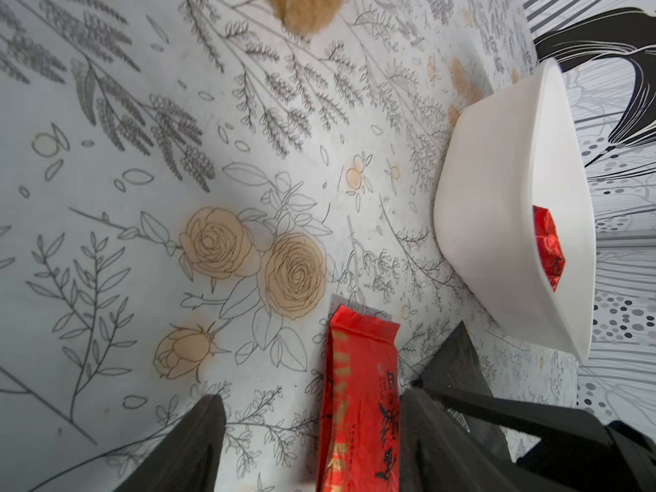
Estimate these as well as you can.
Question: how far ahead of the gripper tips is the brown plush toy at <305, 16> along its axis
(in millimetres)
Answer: Around 89 mm forward.

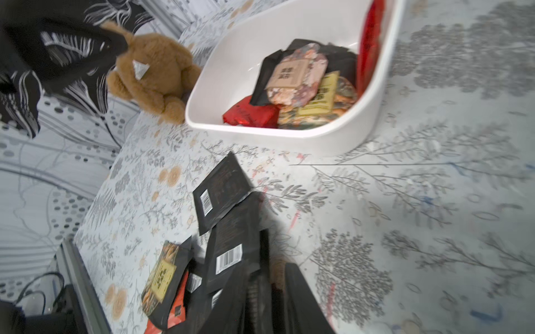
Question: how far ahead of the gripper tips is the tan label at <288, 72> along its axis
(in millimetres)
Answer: Around 174 mm forward.

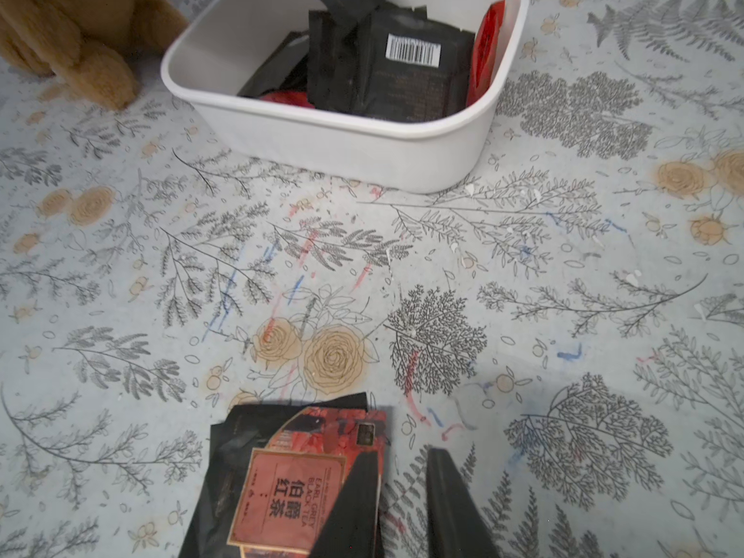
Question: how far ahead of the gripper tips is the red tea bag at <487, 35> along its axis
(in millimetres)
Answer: Around 204 mm forward.

